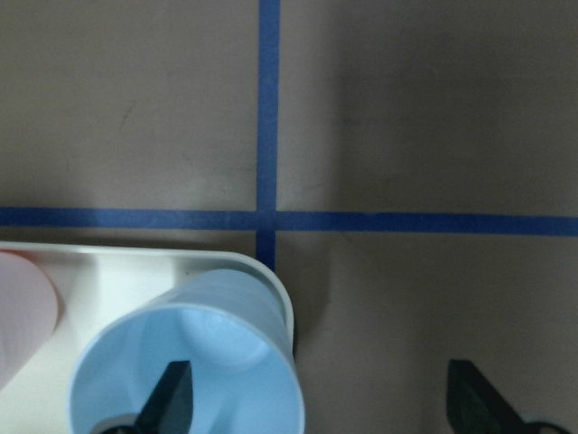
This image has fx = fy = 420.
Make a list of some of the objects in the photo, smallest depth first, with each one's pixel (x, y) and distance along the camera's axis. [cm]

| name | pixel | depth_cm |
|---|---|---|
| pink cup | [28, 298] | 18.7 |
| white tray | [96, 286] | 21.4 |

